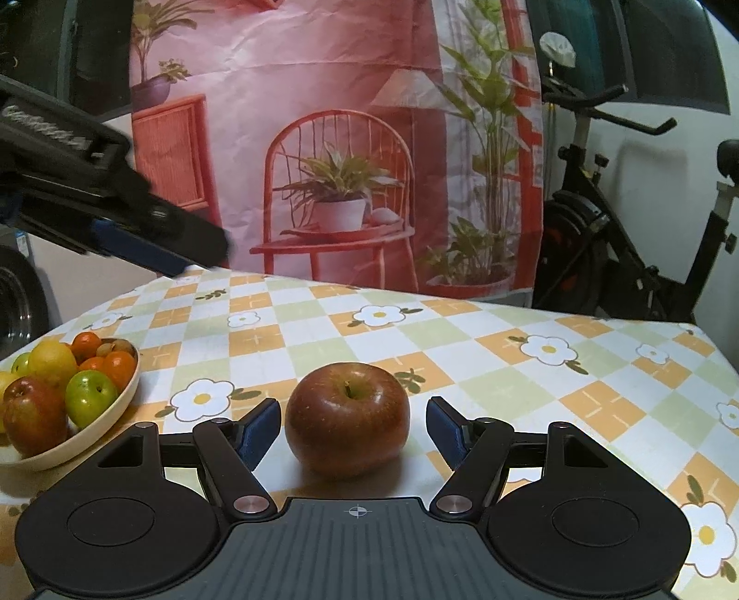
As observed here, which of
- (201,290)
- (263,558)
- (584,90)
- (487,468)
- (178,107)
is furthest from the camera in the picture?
(584,90)

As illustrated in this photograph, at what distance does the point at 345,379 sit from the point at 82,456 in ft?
0.67

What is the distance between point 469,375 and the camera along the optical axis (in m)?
0.25

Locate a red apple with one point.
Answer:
[33,416]

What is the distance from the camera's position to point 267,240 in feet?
2.82

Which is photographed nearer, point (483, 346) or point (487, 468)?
point (487, 468)

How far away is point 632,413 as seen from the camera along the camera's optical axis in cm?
18.3

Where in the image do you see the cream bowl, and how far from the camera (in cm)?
(118, 409), 20.1 cm

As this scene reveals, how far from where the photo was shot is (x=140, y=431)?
0.08 meters

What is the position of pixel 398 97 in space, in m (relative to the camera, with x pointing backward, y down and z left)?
(-0.775, -0.601, -0.118)

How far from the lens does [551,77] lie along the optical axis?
0.87 meters

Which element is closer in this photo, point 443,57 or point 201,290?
point 201,290

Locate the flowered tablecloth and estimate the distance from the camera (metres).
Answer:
[462,342], 0.304 metres

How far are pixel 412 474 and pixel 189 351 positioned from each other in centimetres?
25.0

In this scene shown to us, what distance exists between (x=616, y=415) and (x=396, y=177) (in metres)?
0.83

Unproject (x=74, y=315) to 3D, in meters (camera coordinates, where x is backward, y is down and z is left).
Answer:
(-1.024, -0.028, 1.095)

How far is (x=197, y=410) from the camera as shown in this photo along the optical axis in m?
0.23

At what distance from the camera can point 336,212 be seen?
875 millimetres

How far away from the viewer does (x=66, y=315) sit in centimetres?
101.2

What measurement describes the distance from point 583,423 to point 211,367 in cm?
30.1
